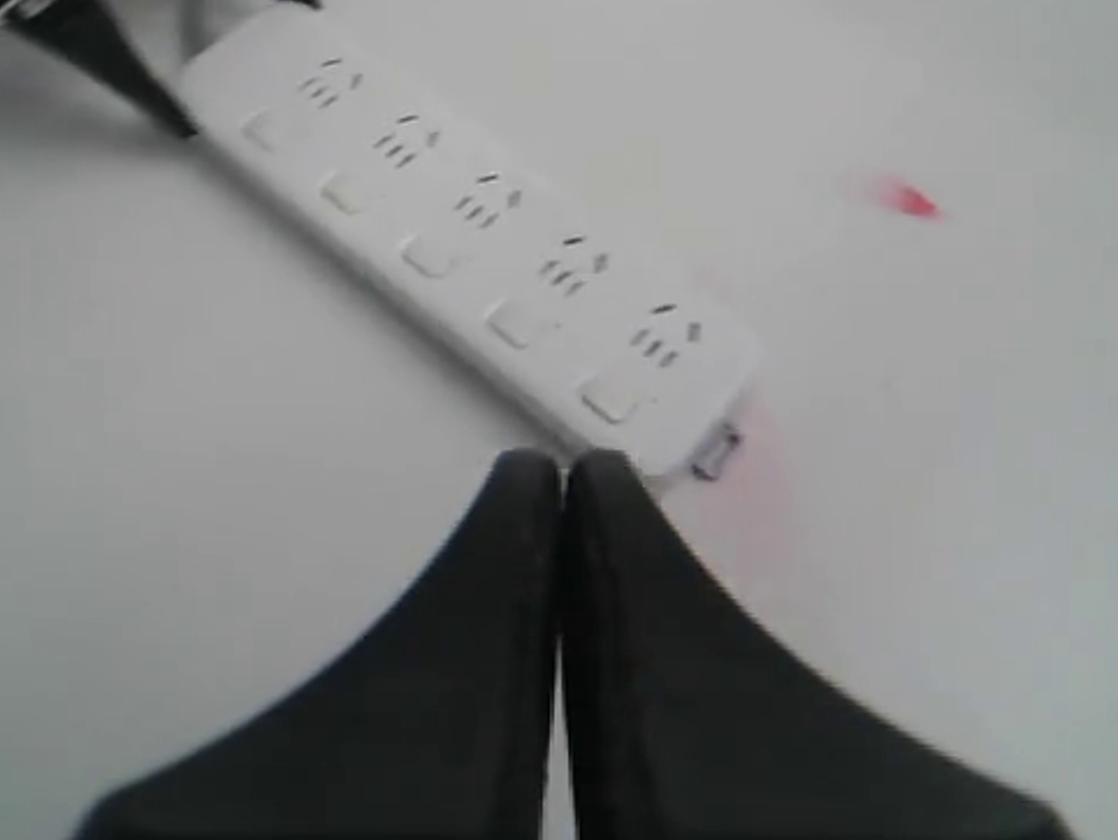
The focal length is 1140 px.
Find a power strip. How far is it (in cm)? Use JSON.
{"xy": [578, 319], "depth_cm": 39.9}
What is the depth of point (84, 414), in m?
0.42
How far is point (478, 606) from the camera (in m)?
0.08
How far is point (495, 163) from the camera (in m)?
0.43
